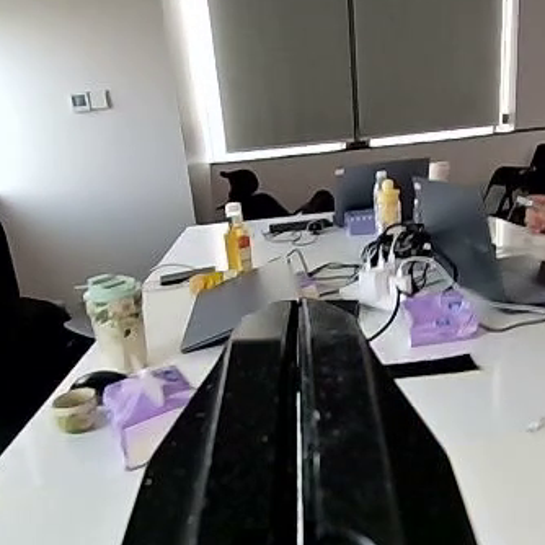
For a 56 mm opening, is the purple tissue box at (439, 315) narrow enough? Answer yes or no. no
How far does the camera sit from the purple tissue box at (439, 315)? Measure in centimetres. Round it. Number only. 80
